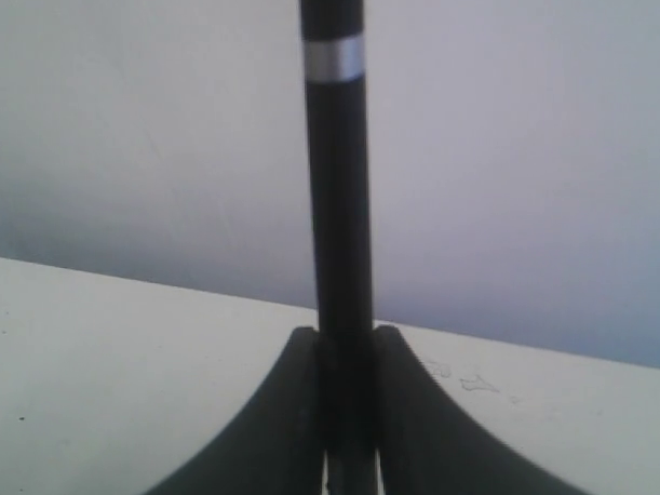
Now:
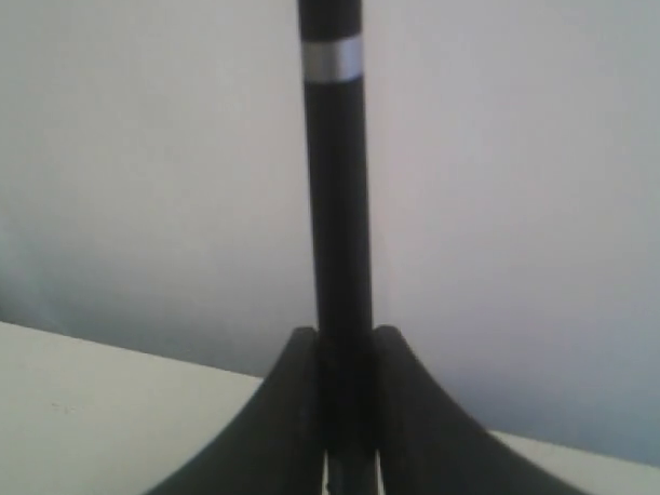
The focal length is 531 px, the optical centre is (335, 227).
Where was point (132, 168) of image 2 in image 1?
[63, 65]
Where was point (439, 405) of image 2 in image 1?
on the gripper
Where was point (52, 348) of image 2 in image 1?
out of view
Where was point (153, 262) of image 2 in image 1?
[98, 177]
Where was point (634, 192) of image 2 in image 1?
[624, 62]
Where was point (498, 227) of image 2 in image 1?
[471, 114]
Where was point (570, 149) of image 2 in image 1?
[555, 10]
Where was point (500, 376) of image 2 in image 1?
[470, 286]
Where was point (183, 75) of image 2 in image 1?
out of view
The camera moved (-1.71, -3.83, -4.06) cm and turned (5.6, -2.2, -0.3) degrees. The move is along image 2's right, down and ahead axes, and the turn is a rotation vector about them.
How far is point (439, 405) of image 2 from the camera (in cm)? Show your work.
Same point in image 1: it moves with the camera, so can't triangulate
Depth by eye ~ 8.3 cm
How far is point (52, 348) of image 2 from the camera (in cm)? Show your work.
Same point in image 1: out of view, so can't triangulate
Depth by eye ~ 59.5 cm
